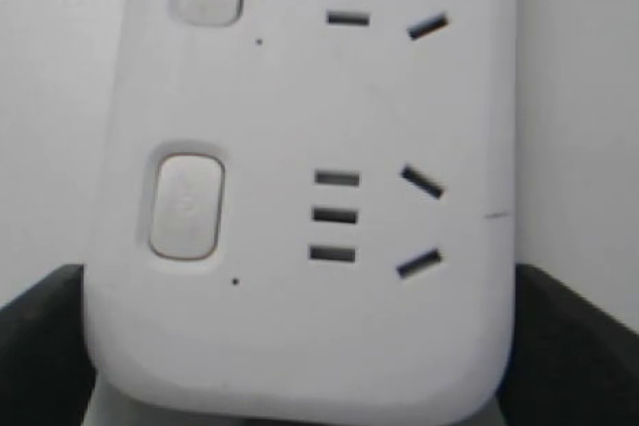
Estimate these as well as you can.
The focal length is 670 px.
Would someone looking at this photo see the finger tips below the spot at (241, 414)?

no

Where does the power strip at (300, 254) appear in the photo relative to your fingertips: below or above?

above

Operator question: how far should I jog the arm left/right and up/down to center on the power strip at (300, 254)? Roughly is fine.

left: 0 cm / up: 2 cm

